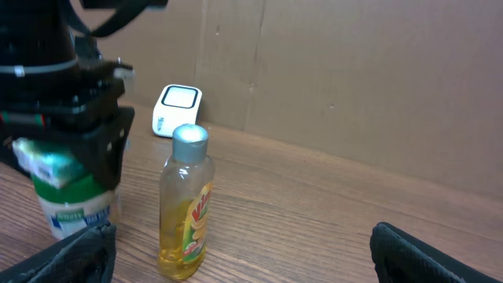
the yellow bottle @ (185, 185) distance along gripper axis	11.4 cm
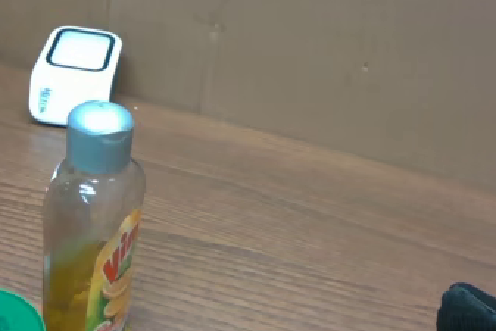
the yellow bottle @ (99, 181) distance along gripper axis	12.1 cm
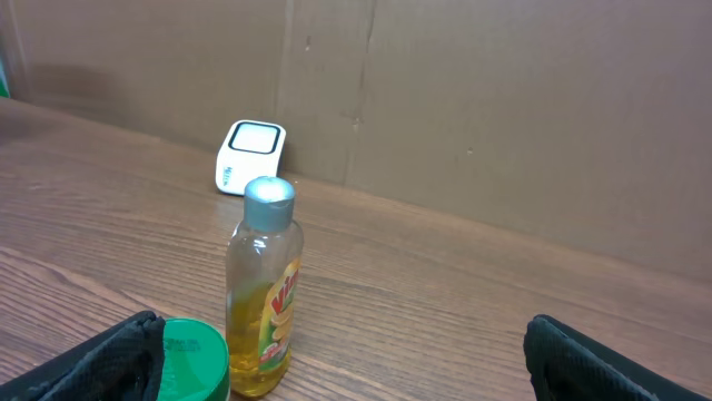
the yellow bottle @ (268, 238) distance along gripper axis	12.0 cm
